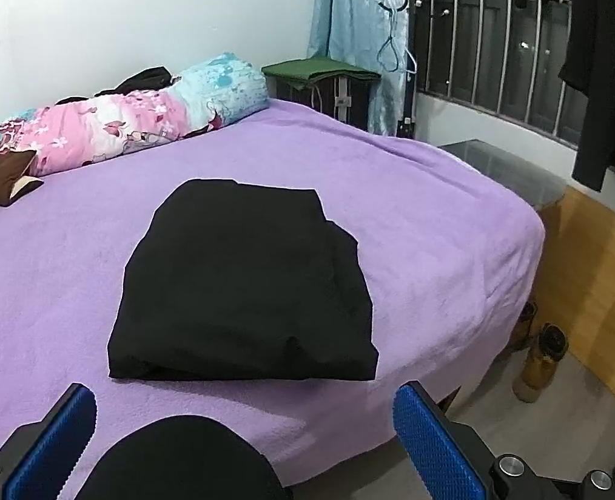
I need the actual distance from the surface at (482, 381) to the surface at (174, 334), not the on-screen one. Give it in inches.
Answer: 36.7
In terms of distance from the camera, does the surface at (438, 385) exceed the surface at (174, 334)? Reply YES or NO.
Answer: YES
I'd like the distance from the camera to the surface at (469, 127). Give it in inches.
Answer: 53.3
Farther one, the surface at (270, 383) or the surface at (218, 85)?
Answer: surface at (218, 85)
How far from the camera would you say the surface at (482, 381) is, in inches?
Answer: 38.0
